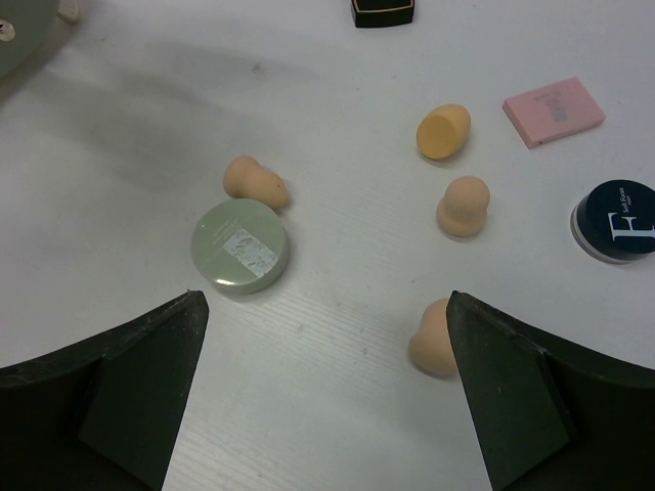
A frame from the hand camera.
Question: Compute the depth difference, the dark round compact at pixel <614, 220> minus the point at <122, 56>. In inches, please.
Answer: -5.4 inches.

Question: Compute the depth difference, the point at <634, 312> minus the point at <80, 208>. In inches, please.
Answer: -2.8 inches.

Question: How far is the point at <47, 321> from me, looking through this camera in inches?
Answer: Somewhere near 13.2 inches.

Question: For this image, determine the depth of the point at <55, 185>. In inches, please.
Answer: Somewhere near 15.2 inches.

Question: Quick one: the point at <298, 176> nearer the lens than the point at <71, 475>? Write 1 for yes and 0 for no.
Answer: 0

